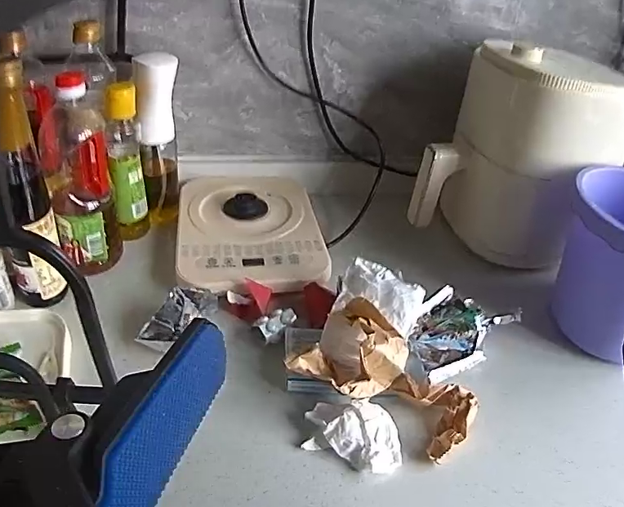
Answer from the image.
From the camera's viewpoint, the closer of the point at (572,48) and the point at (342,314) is the point at (342,314).
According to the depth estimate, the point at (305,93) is 63.6 centimetres from the camera.
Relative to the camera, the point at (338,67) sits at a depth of 64.0 centimetres.
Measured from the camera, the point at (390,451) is 37.8 centimetres away.
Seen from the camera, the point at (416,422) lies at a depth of 41.4 centimetres.
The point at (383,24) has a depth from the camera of 61.1 centimetres.
